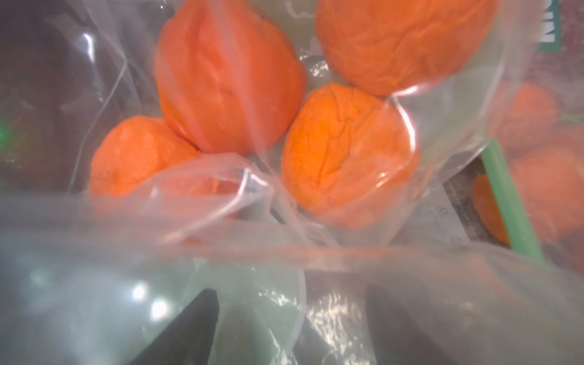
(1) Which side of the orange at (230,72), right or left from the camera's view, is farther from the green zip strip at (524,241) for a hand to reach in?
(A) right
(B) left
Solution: B
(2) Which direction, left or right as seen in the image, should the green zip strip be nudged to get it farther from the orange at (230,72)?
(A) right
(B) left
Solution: A
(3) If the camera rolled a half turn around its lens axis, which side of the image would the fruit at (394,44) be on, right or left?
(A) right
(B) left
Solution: B
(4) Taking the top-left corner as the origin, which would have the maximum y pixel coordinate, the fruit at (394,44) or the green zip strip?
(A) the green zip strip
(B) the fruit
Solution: A
